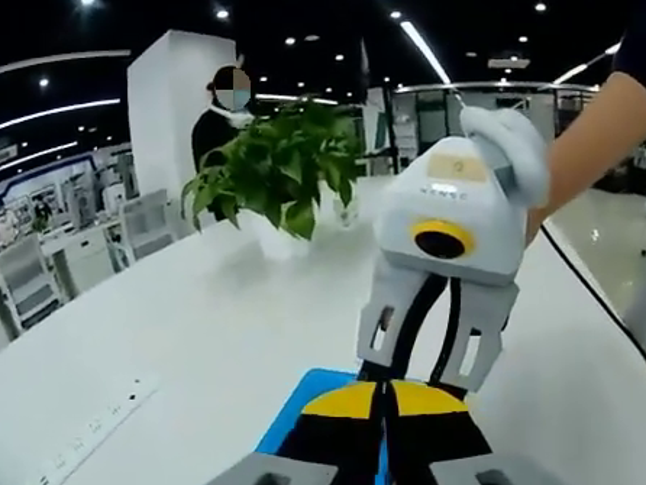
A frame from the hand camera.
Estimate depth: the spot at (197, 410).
0.287 metres.
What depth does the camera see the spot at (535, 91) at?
4.318 metres.
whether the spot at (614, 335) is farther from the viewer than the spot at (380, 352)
Yes.
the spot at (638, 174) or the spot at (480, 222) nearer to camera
The spot at (480, 222).
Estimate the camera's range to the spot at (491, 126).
0.115 metres.
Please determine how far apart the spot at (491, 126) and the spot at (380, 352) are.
0.130 metres.
